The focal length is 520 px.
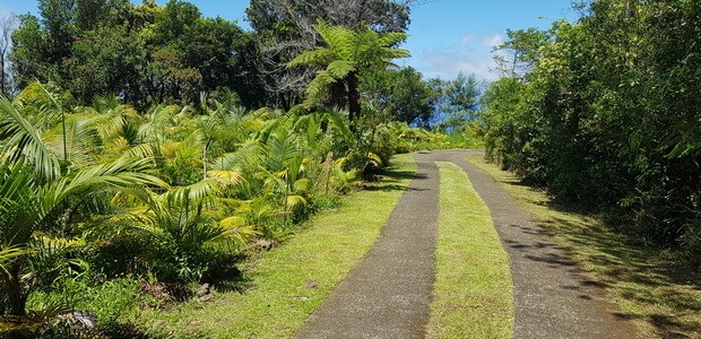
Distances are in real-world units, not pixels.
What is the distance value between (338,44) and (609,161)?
688 centimetres

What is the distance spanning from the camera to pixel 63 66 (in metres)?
34.3

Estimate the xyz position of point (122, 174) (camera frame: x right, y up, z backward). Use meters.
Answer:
(-1.70, -0.04, -3.91)

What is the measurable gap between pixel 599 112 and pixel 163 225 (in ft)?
20.4

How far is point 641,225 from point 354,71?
25.7 feet

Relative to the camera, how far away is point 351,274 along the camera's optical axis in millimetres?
6059

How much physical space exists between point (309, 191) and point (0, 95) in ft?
20.7

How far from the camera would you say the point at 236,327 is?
4.48 metres

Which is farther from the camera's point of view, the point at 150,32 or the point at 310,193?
the point at 150,32

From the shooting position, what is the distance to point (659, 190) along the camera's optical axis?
307 inches

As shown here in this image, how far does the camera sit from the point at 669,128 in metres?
6.33

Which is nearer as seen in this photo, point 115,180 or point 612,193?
point 115,180

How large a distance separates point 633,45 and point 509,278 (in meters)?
3.95

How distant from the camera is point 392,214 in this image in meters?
9.79

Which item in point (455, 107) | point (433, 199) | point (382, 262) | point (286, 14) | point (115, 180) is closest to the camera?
point (115, 180)

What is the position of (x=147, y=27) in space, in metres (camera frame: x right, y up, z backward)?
(-15.42, 10.78, -39.84)

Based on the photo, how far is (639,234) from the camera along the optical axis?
8492 millimetres

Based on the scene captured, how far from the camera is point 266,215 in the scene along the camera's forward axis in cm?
826

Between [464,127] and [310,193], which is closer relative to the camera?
[310,193]

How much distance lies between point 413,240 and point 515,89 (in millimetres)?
9533

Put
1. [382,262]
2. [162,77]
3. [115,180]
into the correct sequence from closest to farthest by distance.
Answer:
[115,180], [382,262], [162,77]

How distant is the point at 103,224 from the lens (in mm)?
4629

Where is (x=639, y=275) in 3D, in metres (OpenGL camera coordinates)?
(3.48, -1.27, -6.32)
